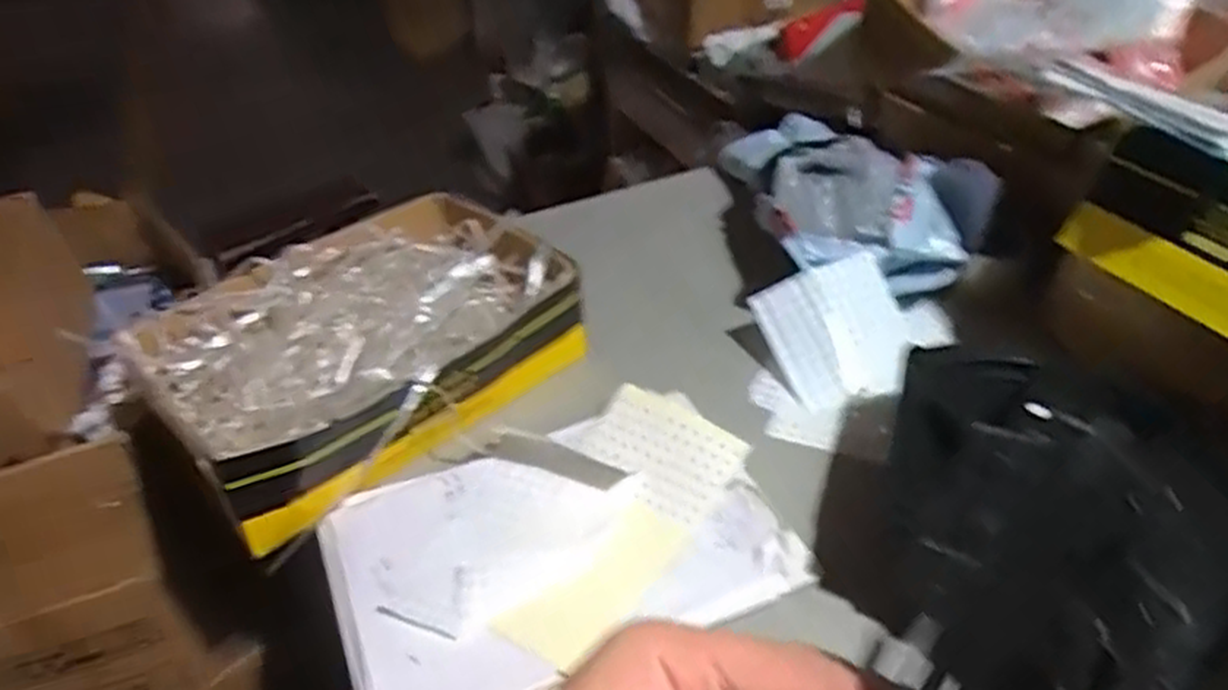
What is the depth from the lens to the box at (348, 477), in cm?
78.7
